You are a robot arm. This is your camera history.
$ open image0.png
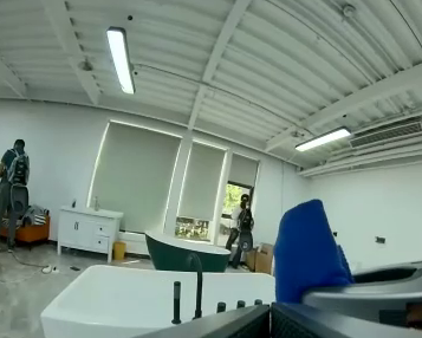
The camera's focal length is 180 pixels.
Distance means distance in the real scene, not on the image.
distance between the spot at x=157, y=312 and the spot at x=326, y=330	0.9 m
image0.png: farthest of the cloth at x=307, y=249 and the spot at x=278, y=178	the spot at x=278, y=178
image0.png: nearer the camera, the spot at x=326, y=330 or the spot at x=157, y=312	the spot at x=326, y=330
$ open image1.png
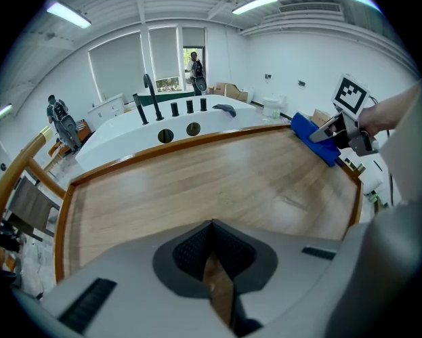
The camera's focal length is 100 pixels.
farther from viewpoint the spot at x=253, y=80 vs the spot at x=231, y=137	the spot at x=253, y=80
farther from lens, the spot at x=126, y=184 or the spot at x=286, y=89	the spot at x=286, y=89
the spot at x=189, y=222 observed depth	0.1 m
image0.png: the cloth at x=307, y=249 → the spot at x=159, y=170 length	3.8 m
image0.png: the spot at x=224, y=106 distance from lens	3.2 m
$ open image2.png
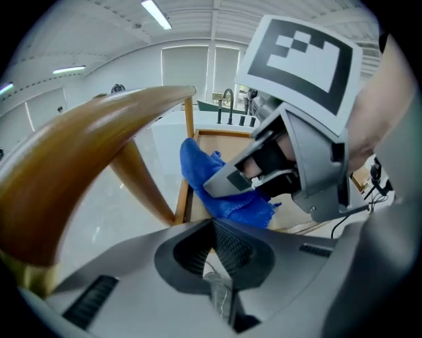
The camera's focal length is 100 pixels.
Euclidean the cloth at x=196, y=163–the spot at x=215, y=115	1.1 m
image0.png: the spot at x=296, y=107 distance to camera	2.6 m
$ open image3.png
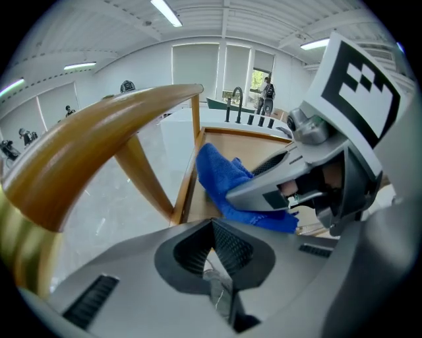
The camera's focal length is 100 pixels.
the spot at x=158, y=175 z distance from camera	1.1 m
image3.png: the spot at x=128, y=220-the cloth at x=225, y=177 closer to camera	the cloth at x=225, y=177
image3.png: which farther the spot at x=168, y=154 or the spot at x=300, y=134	the spot at x=168, y=154
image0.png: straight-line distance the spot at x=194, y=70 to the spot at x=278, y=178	3.0 m
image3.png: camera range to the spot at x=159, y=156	1.4 m
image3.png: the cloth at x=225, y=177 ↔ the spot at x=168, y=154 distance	1.0 m
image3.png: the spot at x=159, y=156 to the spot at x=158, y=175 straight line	0.4 m
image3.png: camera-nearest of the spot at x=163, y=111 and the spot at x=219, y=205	the spot at x=163, y=111
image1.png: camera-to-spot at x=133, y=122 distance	0.6 m
